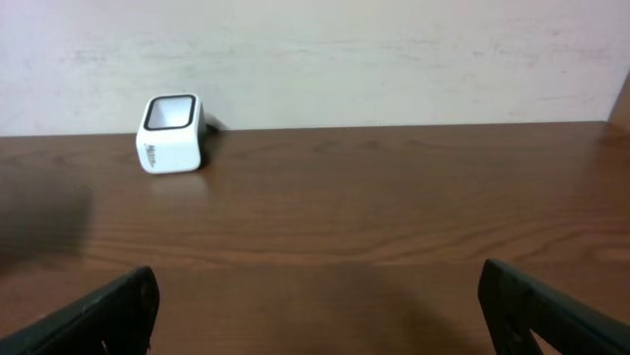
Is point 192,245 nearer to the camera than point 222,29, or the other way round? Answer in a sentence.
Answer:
The nearer one is point 192,245.
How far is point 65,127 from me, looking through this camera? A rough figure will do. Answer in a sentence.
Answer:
I'd estimate 60 centimeters.
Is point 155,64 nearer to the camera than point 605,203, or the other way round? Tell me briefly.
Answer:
point 605,203
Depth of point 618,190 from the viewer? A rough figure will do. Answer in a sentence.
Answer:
It's about 39 centimeters away.
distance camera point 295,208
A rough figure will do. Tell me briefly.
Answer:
Roughly 39 centimeters.
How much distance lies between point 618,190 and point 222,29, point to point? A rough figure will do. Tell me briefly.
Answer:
About 59 centimeters.
